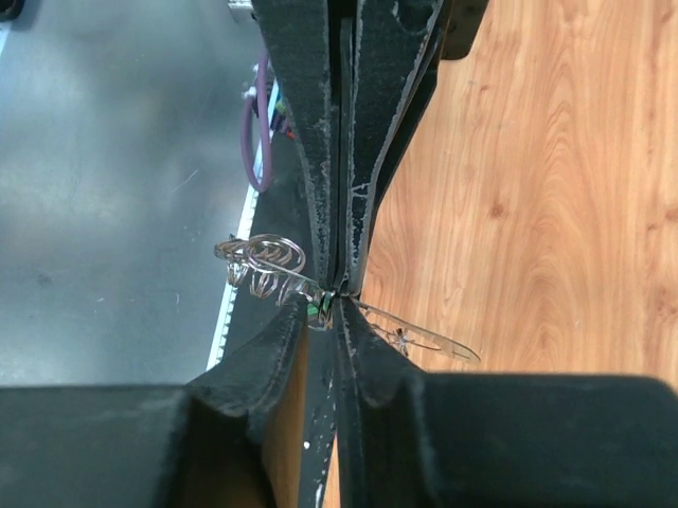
Question: Depth of point (398, 73) from the viewer (m)? Digits only.
Answer: 0.097

Question: Depth of point (254, 67) from the viewer (m)? Digits only.
Answer: 0.488

Question: Depth of point (503, 309) from the viewer (m)? Digits only.
Answer: 0.428

